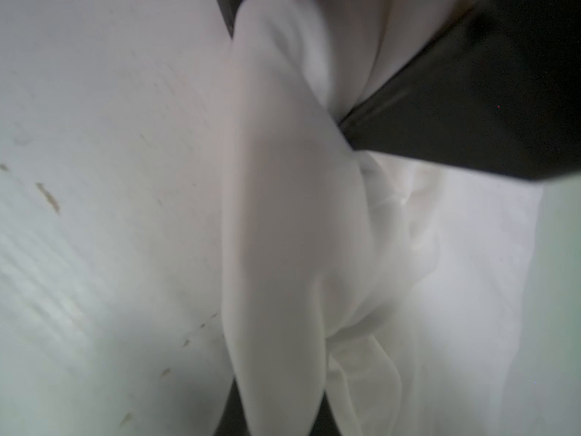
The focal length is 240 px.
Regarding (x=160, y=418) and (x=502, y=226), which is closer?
(x=160, y=418)

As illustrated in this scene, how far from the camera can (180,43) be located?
89 mm

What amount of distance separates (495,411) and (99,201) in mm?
315

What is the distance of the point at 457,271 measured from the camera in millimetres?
188

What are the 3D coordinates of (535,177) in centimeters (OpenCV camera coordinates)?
(5.3, -0.8, 5.8)

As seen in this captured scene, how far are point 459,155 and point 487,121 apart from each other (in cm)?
1.2

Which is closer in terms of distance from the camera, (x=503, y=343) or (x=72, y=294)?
(x=72, y=294)

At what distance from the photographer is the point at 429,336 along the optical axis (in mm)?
174

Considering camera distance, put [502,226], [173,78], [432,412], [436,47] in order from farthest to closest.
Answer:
[502,226], [432,412], [173,78], [436,47]

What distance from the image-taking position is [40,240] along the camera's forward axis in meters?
0.071

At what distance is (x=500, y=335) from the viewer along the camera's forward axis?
0.219 meters

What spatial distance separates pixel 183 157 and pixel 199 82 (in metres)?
0.028

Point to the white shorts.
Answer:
(289, 227)

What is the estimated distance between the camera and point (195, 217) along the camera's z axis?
0.093 meters

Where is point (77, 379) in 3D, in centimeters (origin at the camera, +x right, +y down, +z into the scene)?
(-7.2, 5.1, 7.7)

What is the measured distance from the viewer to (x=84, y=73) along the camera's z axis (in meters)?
0.075

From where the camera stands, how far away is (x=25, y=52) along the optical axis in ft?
0.222

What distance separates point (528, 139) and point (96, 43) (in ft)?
0.401
